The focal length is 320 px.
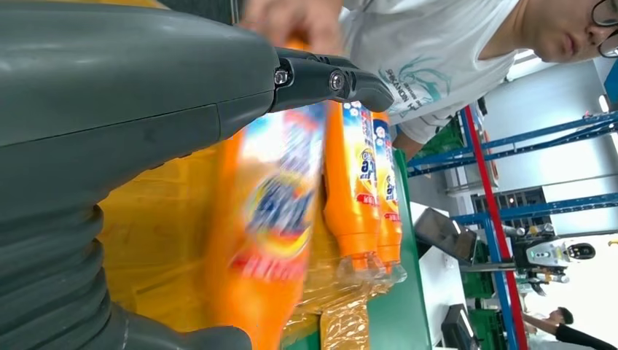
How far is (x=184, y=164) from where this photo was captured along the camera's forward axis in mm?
261

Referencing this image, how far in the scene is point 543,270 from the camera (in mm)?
3605

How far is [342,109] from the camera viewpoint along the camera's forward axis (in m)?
0.418

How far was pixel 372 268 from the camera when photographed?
39.8 cm
